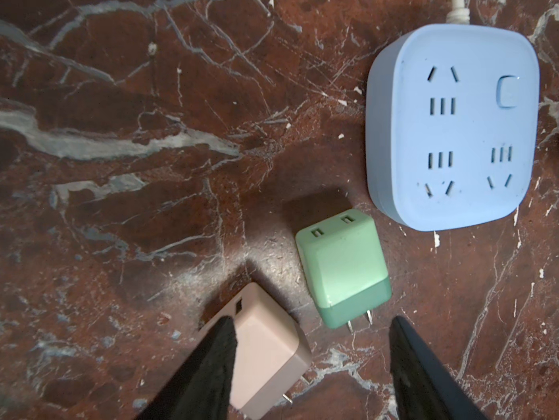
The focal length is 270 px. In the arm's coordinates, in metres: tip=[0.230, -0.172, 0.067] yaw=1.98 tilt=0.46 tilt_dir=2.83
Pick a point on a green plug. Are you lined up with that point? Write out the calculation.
Green plug: at (342, 269)
Where the gripper would land: (277, 262)
Gap right in the picture ≈ 0.028 m
Gap up in the picture ≈ 0.003 m
Picture right, in the arm's axes = (cos(yaw), sin(yaw)) = (cos(1.98), sin(1.98)) = (-0.398, 0.917)
Picture up, in the arm's axes = (-sin(yaw), cos(yaw)) = (-0.917, -0.398)
Move = gap right * picture right + gap up * picture up = 0.028 * (-0.398, 0.917) + 0.003 * (-0.917, -0.398) = (-0.014, 0.024) m
Goal = tip + move = (0.230, -0.172) + (-0.014, 0.024) = (0.216, -0.148) m
Length of the move = sqrt((-0.014)^2 + 0.024^2) = 0.028 m
Lined up (within 0.02 m)? 0.028 >= 0.02, so no
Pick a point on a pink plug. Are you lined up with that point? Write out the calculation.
Pink plug: at (264, 349)
Where the gripper would land: (277, 262)
Gap right in the picture ≈ -0.012 m
Gap up in the picture ≈ -0.028 m
Picture right, in the arm's axes = (cos(yaw), sin(yaw)) = (cos(1.98), sin(1.98)) = (-0.398, 0.917)
Picture up, in the arm's axes = (-sin(yaw), cos(yaw)) = (-0.917, -0.398)
Move = gap right * picture right + gap up * picture up = -0.012 * (-0.398, 0.917) + (-0.028) * (-0.917, -0.398) = (0.030, 0.000) m
Goal = tip + move = (0.230, -0.172) + (0.030, 0.000) = (0.260, -0.172) m
Length of the move = sqrt(0.030^2 + 0.000^2) = 0.030 m
Lined up (within 0.02 m)? 0.030 >= 0.02, so no
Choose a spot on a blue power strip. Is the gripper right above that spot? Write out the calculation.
Blue power strip: at (451, 125)
Where the gripper would land: (277, 262)
Gap right in the picture ≈ 0.083 m
Gap up in the picture ≈ 0.071 m
Picture right, in the arm's axes = (cos(yaw), sin(yaw)) = (cos(1.98), sin(1.98)) = (-0.398, 0.917)
Picture up, in the arm's axes = (-sin(yaw), cos(yaw)) = (-0.917, -0.398)
Move = gap right * picture right + gap up * picture up = 0.083 * (-0.398, 0.917) + 0.071 * (-0.917, -0.398) = (-0.098, 0.048) m
Goal = tip + move = (0.230, -0.172) + (-0.098, 0.048) = (0.132, -0.124) m
Length of the move = sqrt((-0.098)^2 + 0.048^2) = 0.109 m
Lined up (within 0.02 m)? 0.109 >= 0.02, so no
